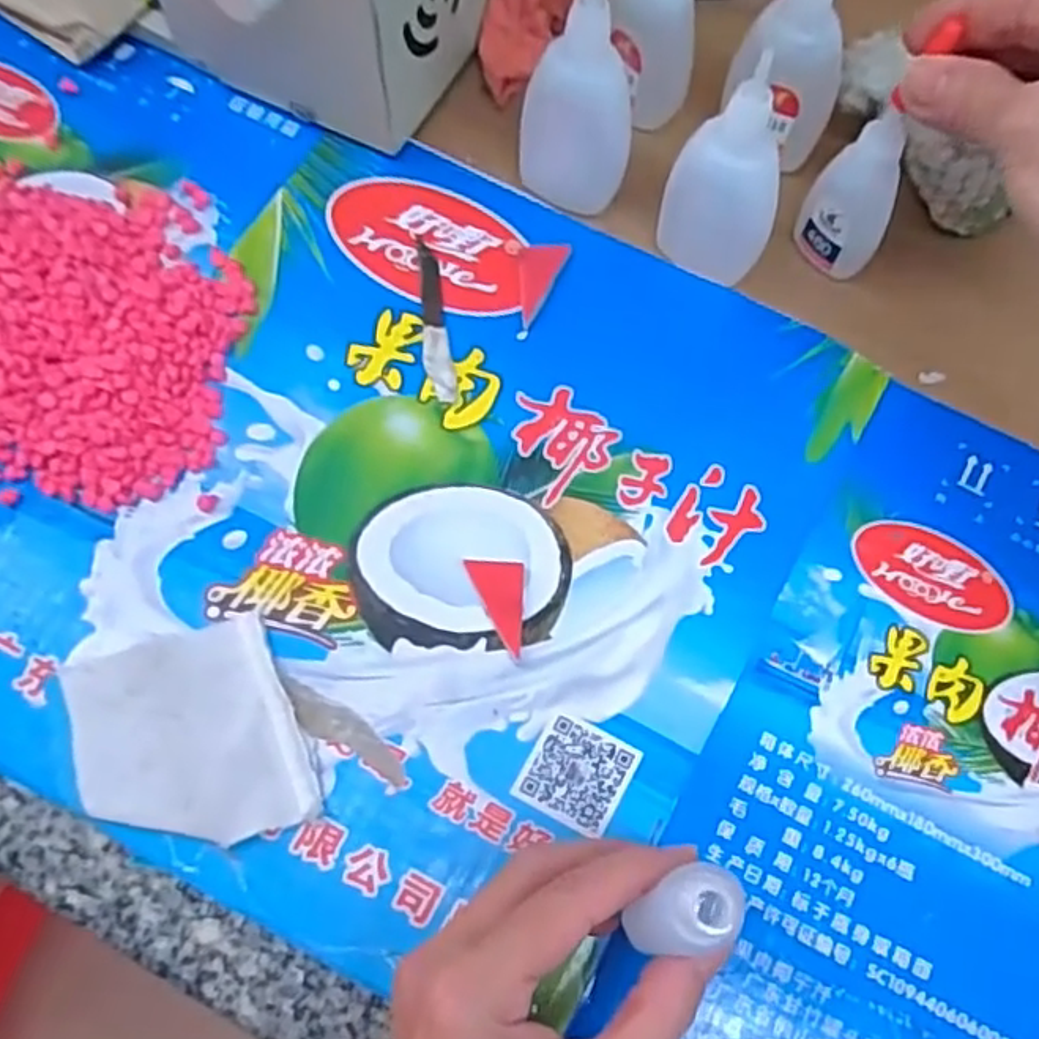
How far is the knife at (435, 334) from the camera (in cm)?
35.8
